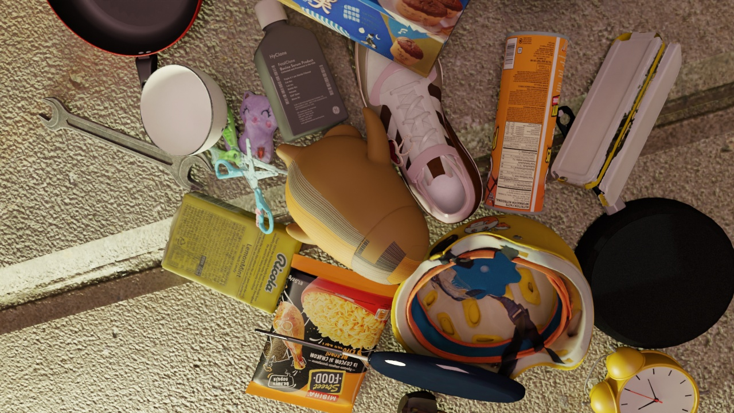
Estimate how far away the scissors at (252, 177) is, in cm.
68.3
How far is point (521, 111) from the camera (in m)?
0.625
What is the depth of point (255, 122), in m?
0.699
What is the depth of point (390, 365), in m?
0.673
